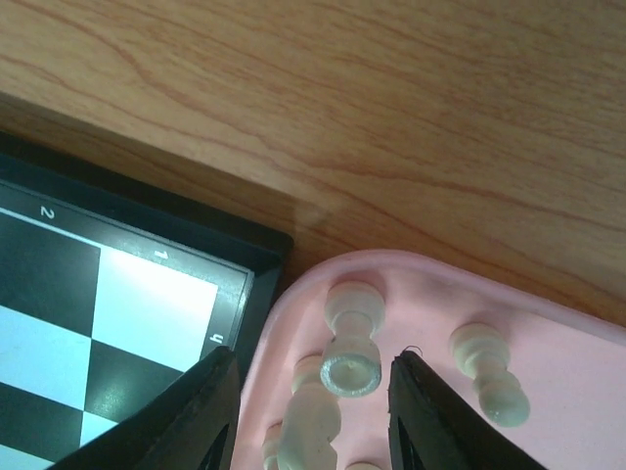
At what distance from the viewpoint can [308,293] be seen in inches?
4.27

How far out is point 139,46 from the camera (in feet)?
0.32

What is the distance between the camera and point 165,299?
0.10 meters

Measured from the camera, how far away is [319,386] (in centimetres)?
11.2

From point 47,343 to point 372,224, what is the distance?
10.5cm

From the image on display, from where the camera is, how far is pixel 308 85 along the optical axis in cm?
9.4

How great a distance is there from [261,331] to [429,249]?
5.2 centimetres

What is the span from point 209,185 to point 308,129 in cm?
3.2

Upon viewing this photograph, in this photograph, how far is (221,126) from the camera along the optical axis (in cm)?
10.1

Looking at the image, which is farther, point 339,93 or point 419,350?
point 419,350

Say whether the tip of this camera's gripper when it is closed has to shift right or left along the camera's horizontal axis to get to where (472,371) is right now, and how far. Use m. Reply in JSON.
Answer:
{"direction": "right", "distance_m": 0.042}

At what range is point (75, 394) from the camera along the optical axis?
123mm

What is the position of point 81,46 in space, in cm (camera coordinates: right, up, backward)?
(-6.0, 4.9, -9.8)

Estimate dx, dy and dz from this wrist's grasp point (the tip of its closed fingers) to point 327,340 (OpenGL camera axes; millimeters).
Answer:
(3, 1, -23)

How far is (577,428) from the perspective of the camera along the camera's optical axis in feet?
0.39

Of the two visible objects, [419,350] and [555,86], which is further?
[419,350]

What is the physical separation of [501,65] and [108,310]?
120 mm

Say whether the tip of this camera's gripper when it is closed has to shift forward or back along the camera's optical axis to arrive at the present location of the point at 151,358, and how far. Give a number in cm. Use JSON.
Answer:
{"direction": "forward", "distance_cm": 1.8}

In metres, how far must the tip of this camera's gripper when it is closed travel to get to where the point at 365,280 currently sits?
0.03

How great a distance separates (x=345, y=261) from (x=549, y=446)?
0.10 meters

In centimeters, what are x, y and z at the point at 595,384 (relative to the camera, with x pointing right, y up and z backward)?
(8.4, -4.5, -11.3)

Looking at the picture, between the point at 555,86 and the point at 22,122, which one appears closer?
the point at 555,86

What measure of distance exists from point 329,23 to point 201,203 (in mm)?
57

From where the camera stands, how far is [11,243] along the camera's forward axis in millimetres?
104

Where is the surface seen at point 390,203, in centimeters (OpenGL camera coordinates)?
(2.1, 0.8, -10.3)
